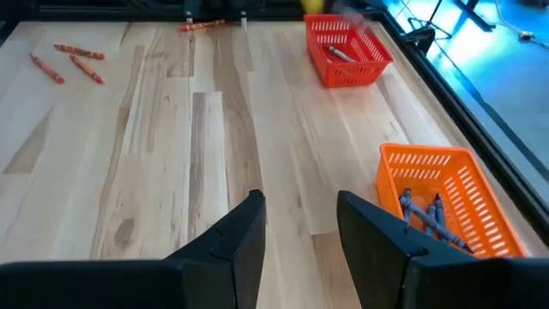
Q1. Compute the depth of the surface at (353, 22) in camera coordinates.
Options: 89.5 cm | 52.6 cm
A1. 52.6 cm

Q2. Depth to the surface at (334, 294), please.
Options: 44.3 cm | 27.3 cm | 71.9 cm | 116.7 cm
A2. 27.3 cm

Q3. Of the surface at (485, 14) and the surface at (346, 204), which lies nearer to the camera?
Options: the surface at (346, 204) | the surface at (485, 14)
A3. the surface at (346, 204)

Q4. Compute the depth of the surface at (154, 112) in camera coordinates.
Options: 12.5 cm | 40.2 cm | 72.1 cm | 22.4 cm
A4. 40.2 cm

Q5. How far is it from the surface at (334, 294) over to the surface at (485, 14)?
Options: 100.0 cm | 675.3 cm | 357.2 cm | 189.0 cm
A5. 357.2 cm

